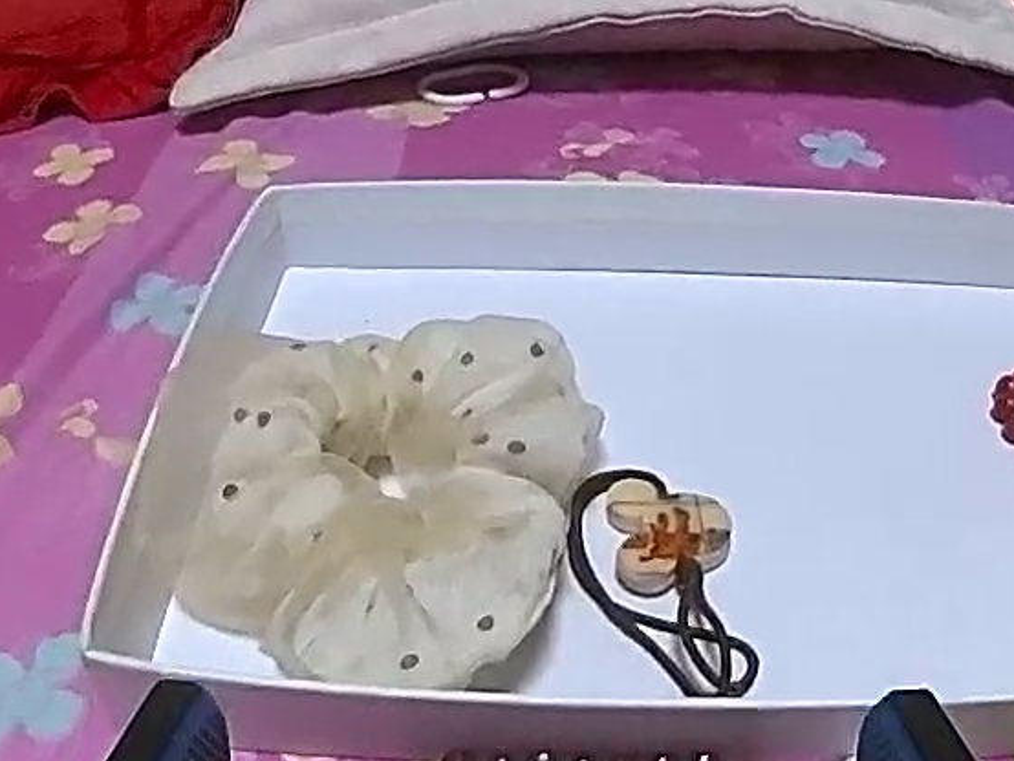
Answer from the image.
1. Real-world size check: is the white tray at (919,262) or the cream scrunchie larger?
the white tray
2. Which way along the image's horizontal axis does the cream scrunchie need to go to meet the flower charm? Reply with left or right.
right
3. Taking the flower charm as the fixed target, in which direction, right or left, must the white tray at (919,262) travel within the frame?
left
4. In the image, is the white tray at (919,262) up or down from the flower charm?
up
